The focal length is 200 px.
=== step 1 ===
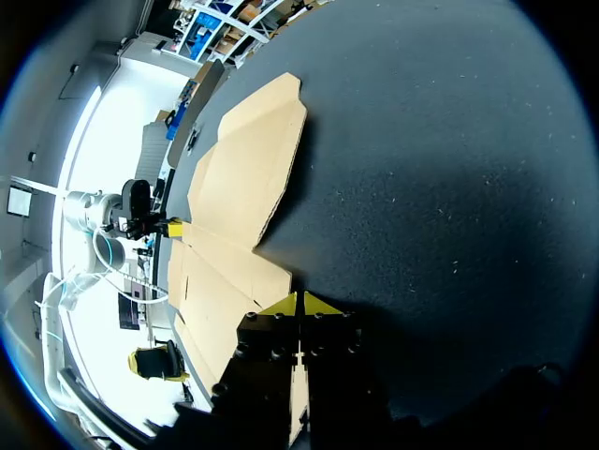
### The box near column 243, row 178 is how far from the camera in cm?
Close to 17.4 cm.

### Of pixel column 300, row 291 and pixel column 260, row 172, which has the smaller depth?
Going with pixel column 300, row 291.

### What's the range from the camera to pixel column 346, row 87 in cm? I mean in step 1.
It's about 11.3 cm away.

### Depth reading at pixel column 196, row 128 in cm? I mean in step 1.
Somewhere near 48.3 cm.

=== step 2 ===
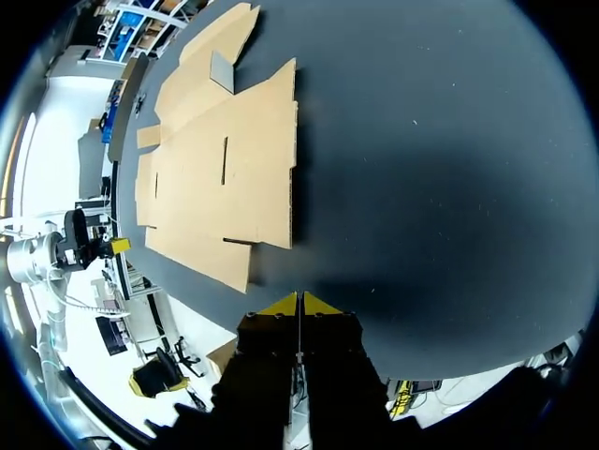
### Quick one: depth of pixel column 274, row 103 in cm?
About 13.2 cm from the camera.

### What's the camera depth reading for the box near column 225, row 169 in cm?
16.3 cm.

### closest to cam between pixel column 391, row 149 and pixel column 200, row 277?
Pixel column 391, row 149 is the nearer one.

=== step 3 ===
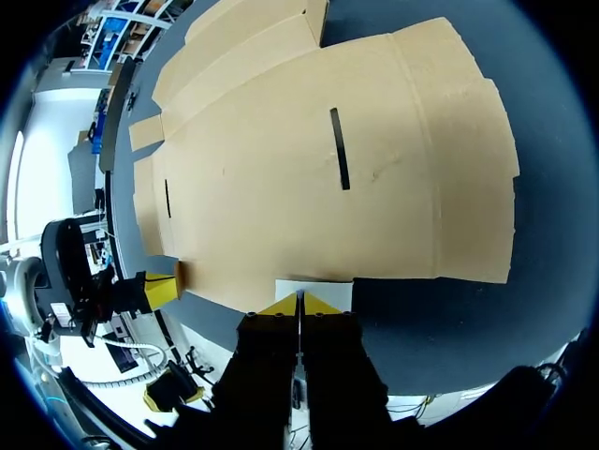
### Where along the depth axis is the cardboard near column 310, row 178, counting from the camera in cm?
Roughly 10.5 cm.

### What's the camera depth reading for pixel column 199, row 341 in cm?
That's 191.1 cm.

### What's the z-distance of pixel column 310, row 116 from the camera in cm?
Estimated at 10.0 cm.

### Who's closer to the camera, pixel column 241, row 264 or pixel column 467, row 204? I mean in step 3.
Pixel column 467, row 204, it seems.

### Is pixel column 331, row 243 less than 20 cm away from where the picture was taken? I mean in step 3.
Yep.

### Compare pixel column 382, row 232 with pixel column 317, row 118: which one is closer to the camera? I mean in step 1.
Pretty sure it's pixel column 382, row 232.

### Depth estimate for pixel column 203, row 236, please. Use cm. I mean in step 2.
Close to 18.6 cm.

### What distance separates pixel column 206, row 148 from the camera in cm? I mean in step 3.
I'd say 14.5 cm.

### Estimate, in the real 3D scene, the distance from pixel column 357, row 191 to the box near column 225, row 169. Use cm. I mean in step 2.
Around 11.7 cm, point to point.

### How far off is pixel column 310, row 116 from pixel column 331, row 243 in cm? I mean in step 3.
About 7.3 cm.

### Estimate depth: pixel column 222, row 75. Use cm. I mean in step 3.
It's 12.9 cm away.

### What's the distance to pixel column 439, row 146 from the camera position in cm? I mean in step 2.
About 8.4 cm.

